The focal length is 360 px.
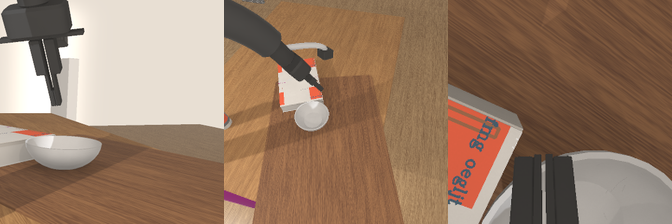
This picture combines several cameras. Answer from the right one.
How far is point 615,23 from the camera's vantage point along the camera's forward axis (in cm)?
18.8

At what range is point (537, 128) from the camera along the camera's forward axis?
0.621 ft

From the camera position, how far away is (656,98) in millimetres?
200

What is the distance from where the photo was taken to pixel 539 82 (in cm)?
18.5

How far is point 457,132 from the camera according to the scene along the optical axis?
147 mm

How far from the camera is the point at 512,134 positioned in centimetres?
15.2
